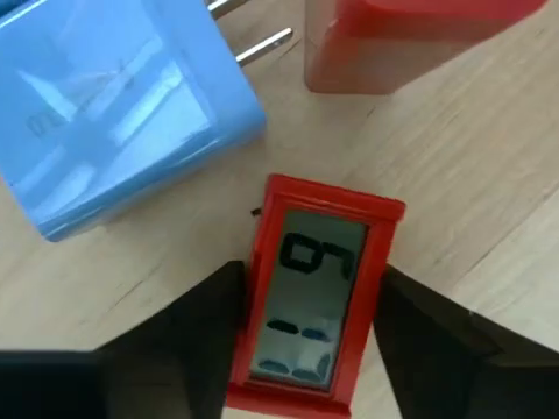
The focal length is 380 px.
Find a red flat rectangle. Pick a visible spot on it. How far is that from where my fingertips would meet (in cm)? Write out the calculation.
Where the fingertips would meet: at (302, 278), depth: about 11.0 cm
Red flat rectangle: at (312, 291), depth: about 9.4 cm
Forward = object depth - fingertip depth = 9.4 - 11.0 = -1.6 cm
Right of the fingertips: about 0.1 cm
Down from the fingertips: about 0.1 cm
Total distance = sqrt(forward^2 + right^2 + down^2) = sqrt((-1.6)^2 + 0.1^2 + 0.1^2) = 1.6 cm
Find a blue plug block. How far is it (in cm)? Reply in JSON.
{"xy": [101, 111], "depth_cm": 6.7}
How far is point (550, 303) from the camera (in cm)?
10.1
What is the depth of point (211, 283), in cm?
8.8
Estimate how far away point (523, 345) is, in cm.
6.2
